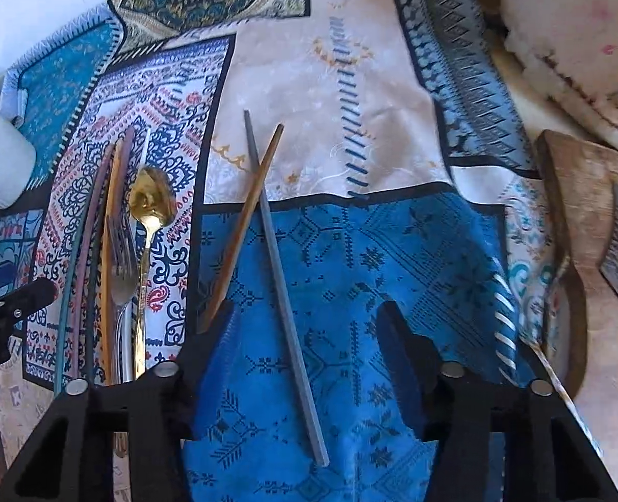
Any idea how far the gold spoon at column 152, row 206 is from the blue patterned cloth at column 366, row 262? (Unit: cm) 13.0 centimetres
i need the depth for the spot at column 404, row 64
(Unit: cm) 20.8 centimetres
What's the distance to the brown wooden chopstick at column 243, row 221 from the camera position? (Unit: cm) 17.4 centimetres
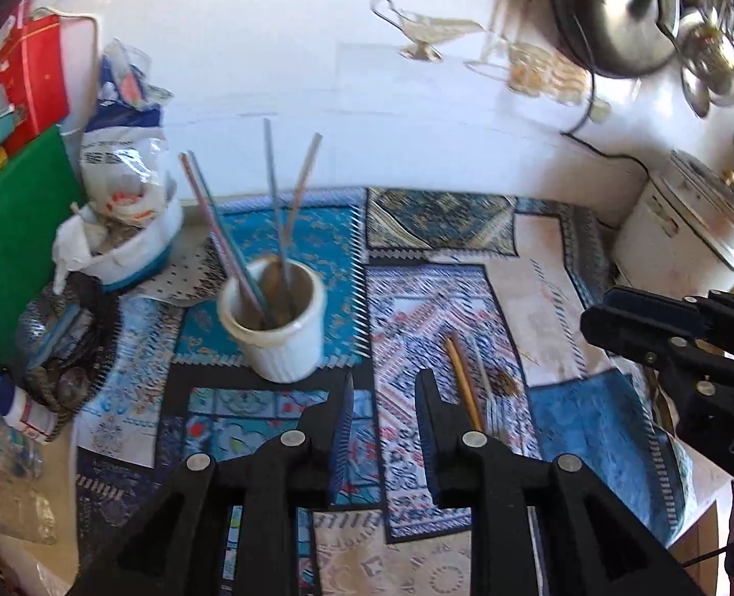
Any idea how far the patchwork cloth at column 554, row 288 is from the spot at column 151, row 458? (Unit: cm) 57.3 centimetres
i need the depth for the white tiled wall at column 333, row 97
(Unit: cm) 33.5 centimetres
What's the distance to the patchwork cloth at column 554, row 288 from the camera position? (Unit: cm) 42.5 centimetres
